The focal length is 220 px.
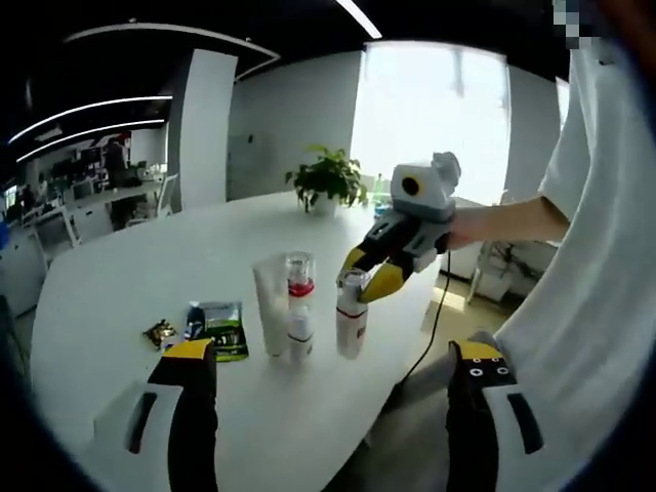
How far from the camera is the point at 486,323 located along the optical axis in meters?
1.464

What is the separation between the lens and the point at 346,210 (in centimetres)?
124.3

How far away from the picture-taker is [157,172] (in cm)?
354.7

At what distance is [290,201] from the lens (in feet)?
4.405

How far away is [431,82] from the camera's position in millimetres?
1729

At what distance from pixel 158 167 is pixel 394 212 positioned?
5.664 metres

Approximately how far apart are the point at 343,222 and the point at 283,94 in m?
2.759

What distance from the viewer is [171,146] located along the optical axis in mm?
2091

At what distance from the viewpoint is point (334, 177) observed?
3.137 feet

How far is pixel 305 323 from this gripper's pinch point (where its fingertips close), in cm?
14.1

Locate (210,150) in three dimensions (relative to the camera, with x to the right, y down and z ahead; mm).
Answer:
(-1638, -1283, 2380)

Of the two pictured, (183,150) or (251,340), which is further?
(183,150)

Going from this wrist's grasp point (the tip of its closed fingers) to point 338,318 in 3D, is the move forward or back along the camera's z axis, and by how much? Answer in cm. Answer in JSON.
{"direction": "forward", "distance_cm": 9.8}

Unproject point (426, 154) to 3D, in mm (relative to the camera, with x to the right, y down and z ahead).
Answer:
(1032, -999, 2066)

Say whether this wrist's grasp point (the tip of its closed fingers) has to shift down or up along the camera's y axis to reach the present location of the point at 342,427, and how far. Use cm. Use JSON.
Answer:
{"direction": "down", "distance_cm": 18.7}

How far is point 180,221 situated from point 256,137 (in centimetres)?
274.8

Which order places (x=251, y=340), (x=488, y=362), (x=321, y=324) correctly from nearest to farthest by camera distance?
(x=488, y=362), (x=251, y=340), (x=321, y=324)

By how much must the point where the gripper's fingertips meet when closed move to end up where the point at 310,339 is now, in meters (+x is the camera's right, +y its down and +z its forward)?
(-0.027, 0.074, 0.143)

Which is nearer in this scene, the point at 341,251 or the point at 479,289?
the point at 341,251

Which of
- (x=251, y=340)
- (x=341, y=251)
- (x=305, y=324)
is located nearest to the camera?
(x=305, y=324)

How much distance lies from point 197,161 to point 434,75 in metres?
3.075

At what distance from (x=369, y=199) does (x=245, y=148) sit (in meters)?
2.672

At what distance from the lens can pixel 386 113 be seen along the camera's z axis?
2.120 m

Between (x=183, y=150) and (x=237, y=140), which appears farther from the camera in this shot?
(x=237, y=140)

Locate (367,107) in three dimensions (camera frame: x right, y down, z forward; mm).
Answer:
(419, -1660, 2198)

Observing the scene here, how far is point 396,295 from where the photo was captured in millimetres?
509

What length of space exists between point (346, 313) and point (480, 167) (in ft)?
7.822
